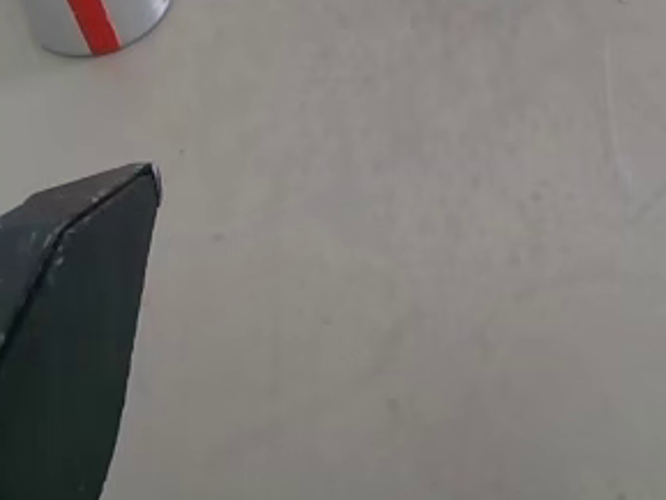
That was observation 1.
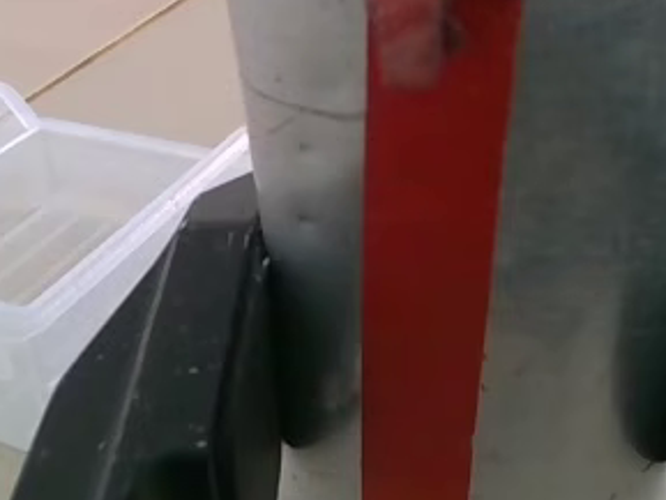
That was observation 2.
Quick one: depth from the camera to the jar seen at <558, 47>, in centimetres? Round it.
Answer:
6 centimetres
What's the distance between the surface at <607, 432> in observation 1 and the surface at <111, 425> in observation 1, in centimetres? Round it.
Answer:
14 centimetres
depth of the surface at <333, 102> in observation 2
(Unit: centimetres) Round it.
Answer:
6 centimetres
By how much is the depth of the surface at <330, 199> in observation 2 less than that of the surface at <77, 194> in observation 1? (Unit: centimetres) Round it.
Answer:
2 centimetres
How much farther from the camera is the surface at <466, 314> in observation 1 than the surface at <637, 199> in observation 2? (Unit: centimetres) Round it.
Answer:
16 centimetres
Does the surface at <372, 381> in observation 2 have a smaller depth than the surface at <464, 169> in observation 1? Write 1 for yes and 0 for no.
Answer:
1
